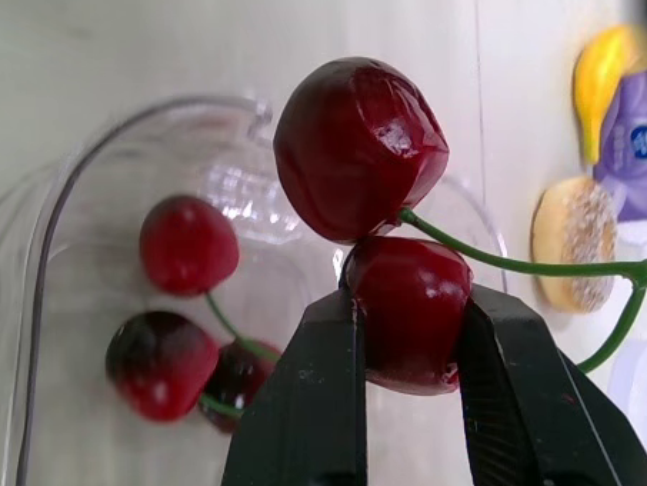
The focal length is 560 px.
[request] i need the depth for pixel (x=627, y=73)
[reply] 16.2 in
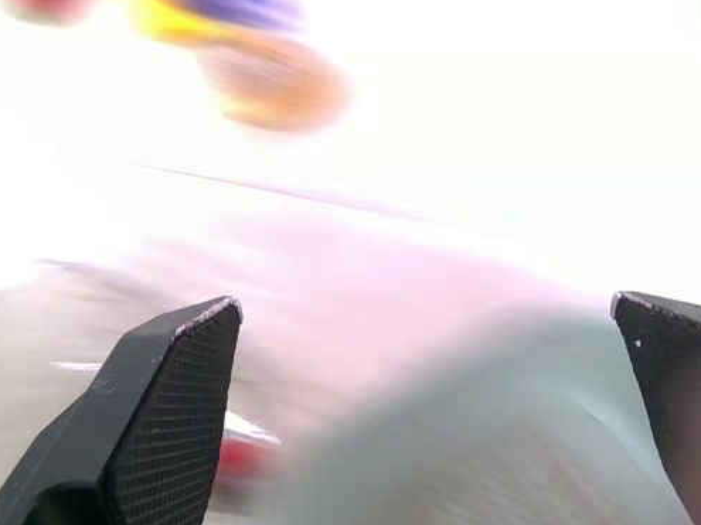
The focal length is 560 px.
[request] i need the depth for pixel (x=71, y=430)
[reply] 2.4 in
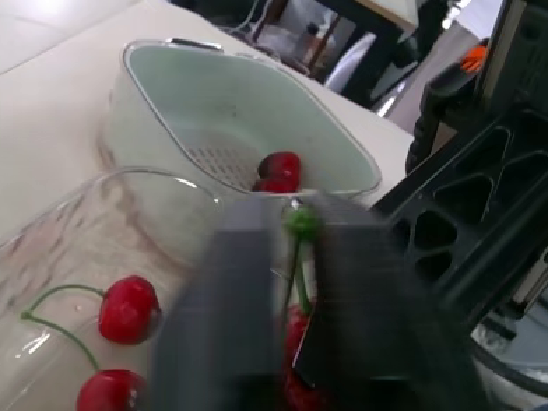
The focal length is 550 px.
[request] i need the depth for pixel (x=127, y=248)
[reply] 11.1 in
